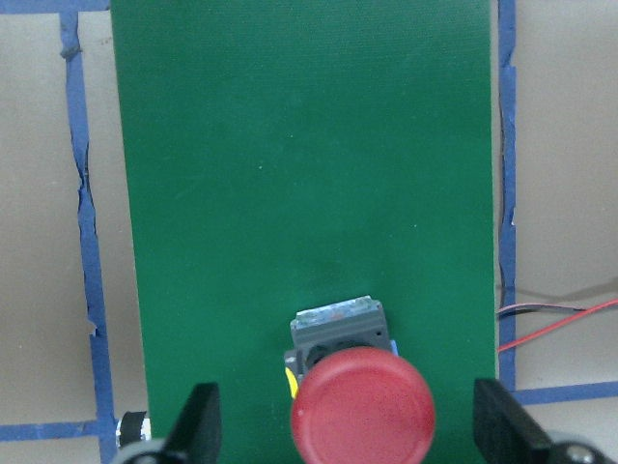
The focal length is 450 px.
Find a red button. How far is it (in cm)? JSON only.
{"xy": [363, 405], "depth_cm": 14.9}
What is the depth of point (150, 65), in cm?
17.3
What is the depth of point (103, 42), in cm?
24.2
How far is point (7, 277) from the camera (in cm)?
25.2
